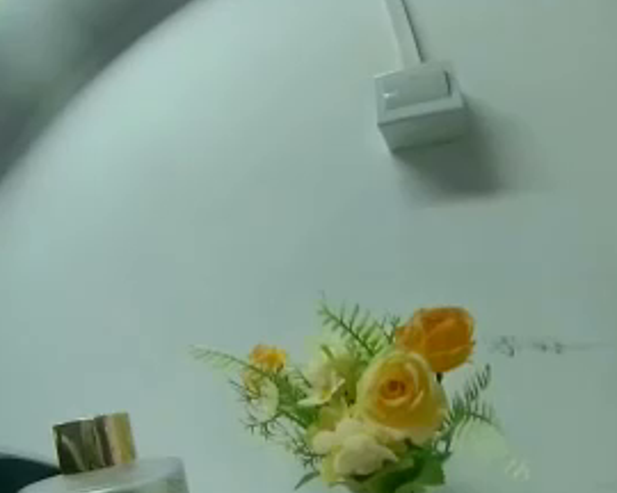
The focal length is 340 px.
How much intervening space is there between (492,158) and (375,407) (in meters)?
0.305

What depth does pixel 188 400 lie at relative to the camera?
1.239 ft

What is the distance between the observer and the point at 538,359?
246 mm

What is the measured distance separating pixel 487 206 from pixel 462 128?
9.0 cm

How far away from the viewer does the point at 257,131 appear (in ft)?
1.741

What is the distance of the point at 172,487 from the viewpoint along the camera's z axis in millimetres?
88

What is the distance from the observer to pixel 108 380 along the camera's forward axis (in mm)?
468

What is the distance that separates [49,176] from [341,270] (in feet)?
3.625

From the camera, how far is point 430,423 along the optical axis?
0.132 meters

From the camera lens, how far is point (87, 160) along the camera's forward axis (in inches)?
33.37

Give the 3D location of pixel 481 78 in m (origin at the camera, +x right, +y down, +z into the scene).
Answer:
(0.198, -0.206, 0.400)

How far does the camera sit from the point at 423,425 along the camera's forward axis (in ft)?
0.430

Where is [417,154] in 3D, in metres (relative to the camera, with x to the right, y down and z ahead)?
(0.115, -0.103, 0.385)

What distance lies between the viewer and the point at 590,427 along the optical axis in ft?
0.667

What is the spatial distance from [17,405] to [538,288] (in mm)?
1019

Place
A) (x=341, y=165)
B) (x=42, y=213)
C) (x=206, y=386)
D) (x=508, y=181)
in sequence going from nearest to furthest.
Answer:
(x=508, y=181), (x=206, y=386), (x=341, y=165), (x=42, y=213)

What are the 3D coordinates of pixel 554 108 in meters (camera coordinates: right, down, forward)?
(0.256, -0.163, 0.345)

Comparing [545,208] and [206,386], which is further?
[206,386]

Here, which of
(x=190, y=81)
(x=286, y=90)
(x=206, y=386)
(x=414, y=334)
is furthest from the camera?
(x=190, y=81)

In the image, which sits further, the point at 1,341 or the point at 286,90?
the point at 1,341

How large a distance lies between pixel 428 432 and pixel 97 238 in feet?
2.342

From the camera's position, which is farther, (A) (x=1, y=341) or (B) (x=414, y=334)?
(A) (x=1, y=341)

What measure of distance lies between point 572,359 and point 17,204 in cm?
161.7
